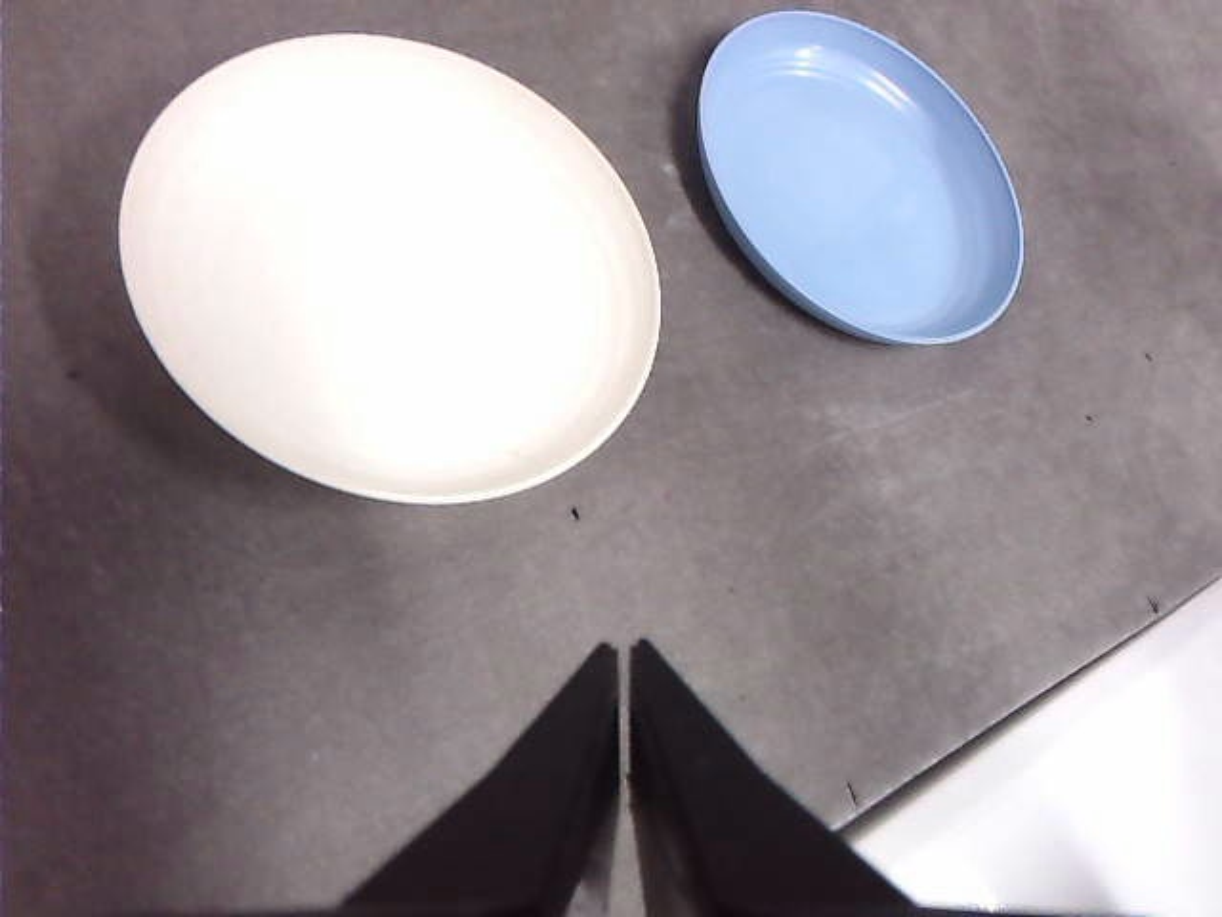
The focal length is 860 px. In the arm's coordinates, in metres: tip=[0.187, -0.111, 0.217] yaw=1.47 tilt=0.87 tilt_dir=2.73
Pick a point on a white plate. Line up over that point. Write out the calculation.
White plate: at (392, 272)
Where the gripper would land: (429, 795)
Error right in the image ≈ -0.036 m
Error up in the image ≈ 0.195 m
Image right, in the arm's axes = (cos(yaw), sin(yaw)) = (cos(1.47), sin(1.47)) = (0.101, 0.995)
Image up, in the arm's axes = (-sin(yaw), cos(yaw)) = (-0.995, 0.101)
Move = error right × image right + error up × image up = -0.036 × (0.101, 0.995) + 0.195 × (-0.995, 0.101) = (-0.198, -0.016) m
Target = tip + move = (0.187, -0.111) + (-0.198, -0.016) = (-0.011, -0.127) m
Distance to move = √((-0.198)² + (-0.016)²) = 0.199 m
Lined up already (within 0.02 m)? 0.199 ≥ 0.02, so no
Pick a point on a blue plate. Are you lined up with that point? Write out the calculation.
Blue plate: at (860, 182)
Where the gripper would land: (429, 795)
Error right in the image ≈ 0.204 m
Error up in the image ≈ 0.320 m
Image right, in the arm's axes = (cos(yaw), sin(yaw)) = (cos(1.47), sin(1.47)) = (0.101, 0.995)
Image up, in the arm's axes = (-sin(yaw), cos(yaw)) = (-0.995, 0.101)
Move = error right × image right + error up × image up = 0.204 × (0.101, 0.995) + 0.320 × (-0.995, 0.101) = (-0.298, 0.235) m
Target = tip + move = (0.187, -0.111) + (-0.298, 0.235) = (-0.111, 0.124) m
Distance to move = √((-0.298)² + 0.235²) = 0.380 m
Lined up (within 0.02 m)? 0.380 ≥ 0.02, so no
